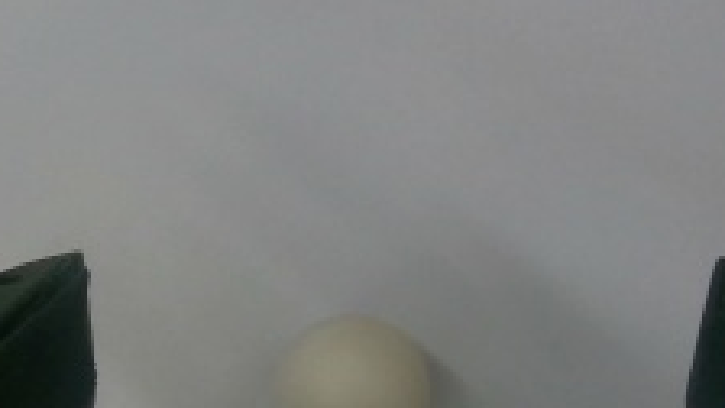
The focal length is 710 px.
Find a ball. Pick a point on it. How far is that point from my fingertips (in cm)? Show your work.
Where the fingertips would meet: at (375, 293), depth ≈ 11.2 cm
Ball: at (357, 393), depth ≈ 16.7 cm
Forward = object depth - fingertip depth = 16.7 - 11.2 = 5.5 cm
Right of the fingertips ≈ 0.0 cm
Down from the fingertips ≈ 2.7 cm
Distance = √(forward² + right² + down²) = √(5.5² + 0.0² + 2.7²) = 6.1 cm
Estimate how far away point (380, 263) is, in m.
0.224
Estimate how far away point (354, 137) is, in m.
0.247
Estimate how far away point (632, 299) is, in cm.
21.6
